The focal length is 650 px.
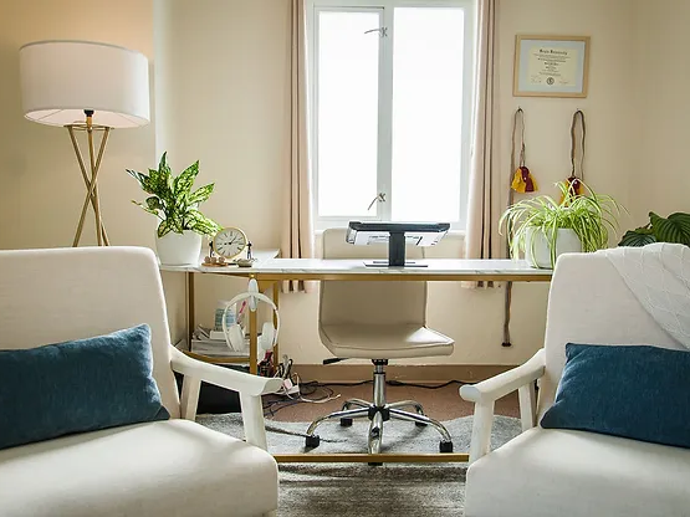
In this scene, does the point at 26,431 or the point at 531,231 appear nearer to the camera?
the point at 26,431

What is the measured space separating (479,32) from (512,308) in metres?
1.54

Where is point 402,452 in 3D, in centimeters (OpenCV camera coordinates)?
(23, 77, 256)

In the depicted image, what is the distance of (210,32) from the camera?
356cm

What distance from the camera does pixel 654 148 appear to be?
3.46 metres

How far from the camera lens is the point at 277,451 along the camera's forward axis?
2613 millimetres

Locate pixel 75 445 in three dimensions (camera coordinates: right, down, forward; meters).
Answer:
(-0.64, 0.44, 1.55)

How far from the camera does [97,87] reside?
2457 mm

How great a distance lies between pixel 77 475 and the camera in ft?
4.58

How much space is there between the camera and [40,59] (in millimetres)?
2439

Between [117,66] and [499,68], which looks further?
[499,68]

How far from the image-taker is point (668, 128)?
3.32 m

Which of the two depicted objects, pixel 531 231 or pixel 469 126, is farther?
pixel 469 126

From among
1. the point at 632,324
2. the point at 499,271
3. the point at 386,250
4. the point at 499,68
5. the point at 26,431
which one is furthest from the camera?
the point at 499,68

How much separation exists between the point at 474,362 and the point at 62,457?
8.70 ft

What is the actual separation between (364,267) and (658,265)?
0.95m

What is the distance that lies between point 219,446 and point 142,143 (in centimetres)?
193

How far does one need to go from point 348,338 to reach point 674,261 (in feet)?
4.01

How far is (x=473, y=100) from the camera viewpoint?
360 cm

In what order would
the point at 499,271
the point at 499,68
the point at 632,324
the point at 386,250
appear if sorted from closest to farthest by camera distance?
the point at 632,324, the point at 499,271, the point at 386,250, the point at 499,68

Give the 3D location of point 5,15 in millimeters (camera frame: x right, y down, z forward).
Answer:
(-1538, -1102, 2985)

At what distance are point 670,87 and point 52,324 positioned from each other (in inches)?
120

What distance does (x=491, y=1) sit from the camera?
3495mm
